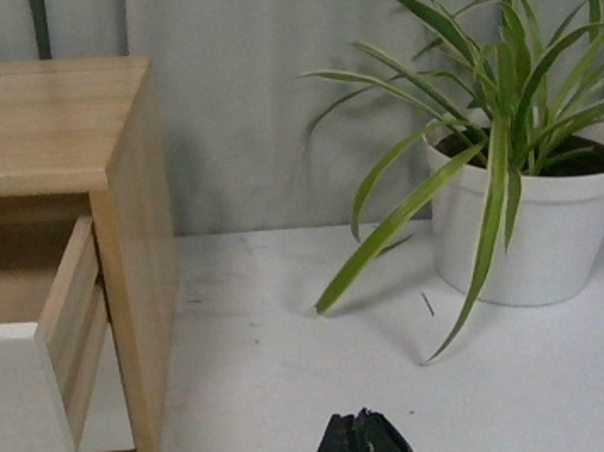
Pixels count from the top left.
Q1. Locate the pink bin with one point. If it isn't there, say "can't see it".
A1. can't see it

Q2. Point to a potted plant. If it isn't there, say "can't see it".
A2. 526,186

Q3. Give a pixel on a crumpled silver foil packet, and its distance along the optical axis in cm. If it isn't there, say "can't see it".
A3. can't see it

